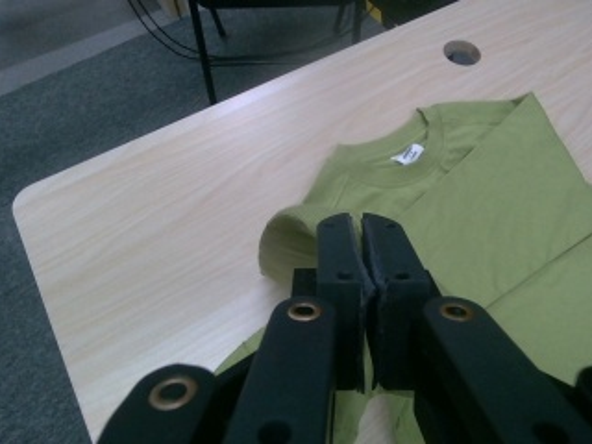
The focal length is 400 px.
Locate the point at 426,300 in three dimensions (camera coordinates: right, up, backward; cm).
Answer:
(2.6, -1.6, -7.9)

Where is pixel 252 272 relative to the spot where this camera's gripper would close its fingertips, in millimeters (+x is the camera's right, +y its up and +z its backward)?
(-56, -40, -265)

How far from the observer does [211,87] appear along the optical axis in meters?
1.188

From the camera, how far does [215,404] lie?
59mm

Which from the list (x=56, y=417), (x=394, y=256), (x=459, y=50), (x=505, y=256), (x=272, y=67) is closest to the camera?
(x=394, y=256)

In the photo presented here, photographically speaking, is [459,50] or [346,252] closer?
[346,252]

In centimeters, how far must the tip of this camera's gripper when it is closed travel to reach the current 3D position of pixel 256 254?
27.9

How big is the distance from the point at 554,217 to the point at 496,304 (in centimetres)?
12.0

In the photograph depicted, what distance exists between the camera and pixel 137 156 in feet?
1.460

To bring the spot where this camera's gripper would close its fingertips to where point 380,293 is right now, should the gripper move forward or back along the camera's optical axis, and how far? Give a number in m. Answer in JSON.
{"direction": "back", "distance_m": 0.030}

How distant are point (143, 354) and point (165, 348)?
0.061 ft

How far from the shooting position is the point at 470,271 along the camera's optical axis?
1.219ft

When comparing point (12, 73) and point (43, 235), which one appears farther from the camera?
point (12, 73)

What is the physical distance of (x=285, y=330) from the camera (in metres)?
0.068

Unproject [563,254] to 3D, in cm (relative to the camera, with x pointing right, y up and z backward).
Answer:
(26.4, -3.2, -38.0)

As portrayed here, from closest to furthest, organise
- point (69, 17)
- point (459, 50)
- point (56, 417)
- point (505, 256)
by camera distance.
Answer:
point (505, 256) → point (459, 50) → point (56, 417) → point (69, 17)

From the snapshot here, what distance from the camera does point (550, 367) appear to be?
13.02 inches

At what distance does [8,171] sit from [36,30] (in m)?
0.632

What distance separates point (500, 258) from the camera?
0.376 metres

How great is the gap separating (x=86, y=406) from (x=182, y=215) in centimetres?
18.2

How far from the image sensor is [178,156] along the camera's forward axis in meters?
0.444

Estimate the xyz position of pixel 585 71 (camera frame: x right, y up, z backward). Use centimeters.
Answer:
(37.7, 19.6, -49.9)

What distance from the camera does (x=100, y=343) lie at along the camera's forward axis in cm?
35.1

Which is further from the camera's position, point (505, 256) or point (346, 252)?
point (505, 256)

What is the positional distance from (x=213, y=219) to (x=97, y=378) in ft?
0.556

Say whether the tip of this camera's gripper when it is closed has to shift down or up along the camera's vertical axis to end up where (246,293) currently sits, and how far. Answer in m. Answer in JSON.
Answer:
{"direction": "down", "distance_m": 0.057}

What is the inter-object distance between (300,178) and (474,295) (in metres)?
0.206
